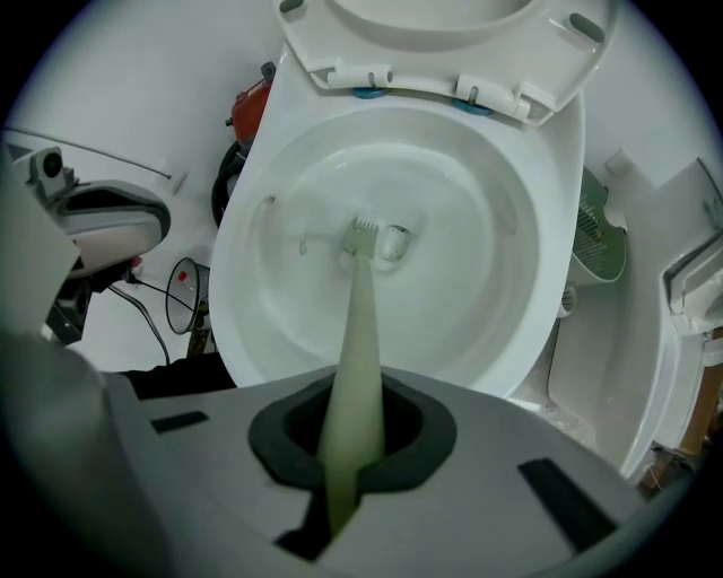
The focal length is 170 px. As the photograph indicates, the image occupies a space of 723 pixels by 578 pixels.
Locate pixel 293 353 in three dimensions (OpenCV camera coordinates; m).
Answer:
(-0.082, 0.084, 0.191)

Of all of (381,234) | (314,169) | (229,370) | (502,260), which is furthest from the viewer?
(381,234)

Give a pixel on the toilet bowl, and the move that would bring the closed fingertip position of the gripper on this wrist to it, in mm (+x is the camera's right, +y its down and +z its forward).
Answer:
[497,261], offset (168, -81, 62)

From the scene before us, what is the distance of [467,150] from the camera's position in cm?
16.5

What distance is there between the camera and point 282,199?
23.0 centimetres

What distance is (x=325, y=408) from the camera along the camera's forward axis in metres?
0.067

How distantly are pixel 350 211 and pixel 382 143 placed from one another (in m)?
0.128

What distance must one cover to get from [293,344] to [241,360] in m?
0.067

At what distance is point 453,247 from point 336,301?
0.195m

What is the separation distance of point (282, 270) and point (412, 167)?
0.255 m

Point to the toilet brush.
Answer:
[357, 316]

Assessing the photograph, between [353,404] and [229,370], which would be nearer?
[353,404]

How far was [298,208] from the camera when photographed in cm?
24.8

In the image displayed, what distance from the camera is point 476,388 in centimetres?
10.2

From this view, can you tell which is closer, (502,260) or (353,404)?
(353,404)

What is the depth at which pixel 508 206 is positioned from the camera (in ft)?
0.492

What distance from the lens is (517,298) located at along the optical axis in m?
0.117

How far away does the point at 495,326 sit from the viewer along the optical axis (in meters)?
0.129

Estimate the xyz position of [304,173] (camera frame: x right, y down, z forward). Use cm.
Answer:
(-8.8, -17.5, 23.2)
